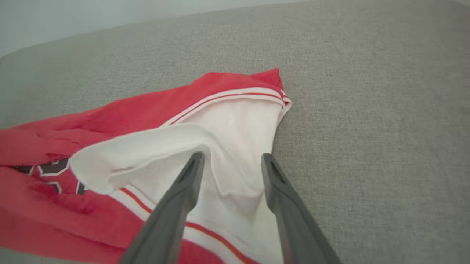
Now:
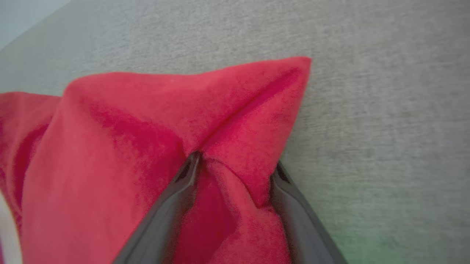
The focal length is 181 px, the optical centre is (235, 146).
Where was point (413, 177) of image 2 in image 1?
[299, 166]
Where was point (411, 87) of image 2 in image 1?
[303, 121]
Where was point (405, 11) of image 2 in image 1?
[306, 84]
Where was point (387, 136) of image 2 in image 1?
[288, 144]
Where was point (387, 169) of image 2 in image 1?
[287, 161]
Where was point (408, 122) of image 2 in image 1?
[299, 138]
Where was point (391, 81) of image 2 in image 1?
[294, 117]
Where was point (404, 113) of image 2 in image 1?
[298, 133]
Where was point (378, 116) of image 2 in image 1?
[285, 133]
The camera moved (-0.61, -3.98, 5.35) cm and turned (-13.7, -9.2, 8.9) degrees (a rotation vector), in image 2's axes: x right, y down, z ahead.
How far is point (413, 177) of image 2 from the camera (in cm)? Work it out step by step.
Match in image 1: (299, 166)
Lens distortion: too large to triangulate
Depth by eye: about 7.5 cm
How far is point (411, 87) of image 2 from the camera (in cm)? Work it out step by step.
Match in image 1: (303, 121)
Lens distortion: too large to triangulate
Depth by eye: about 7.9 cm
